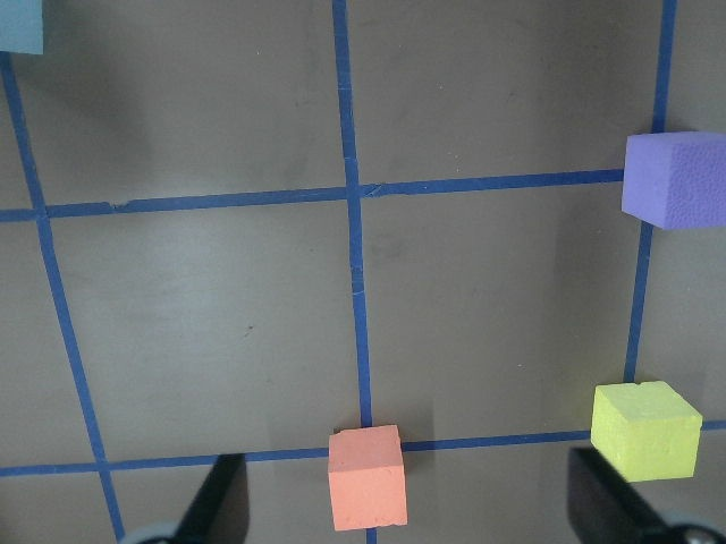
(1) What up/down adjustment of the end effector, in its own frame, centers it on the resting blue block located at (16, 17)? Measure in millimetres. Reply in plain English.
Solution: In the gripper frame, the vertical correction needed to align with the resting blue block located at (16, 17) is 202 millimetres up.
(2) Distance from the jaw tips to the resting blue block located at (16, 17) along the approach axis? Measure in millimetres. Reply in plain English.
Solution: The fingertips would come level with the resting blue block located at (16, 17) after a forward move of 202 millimetres.
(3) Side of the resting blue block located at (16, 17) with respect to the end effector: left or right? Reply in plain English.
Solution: Relative to my fingers, the resting blue block located at (16, 17) is on my left.
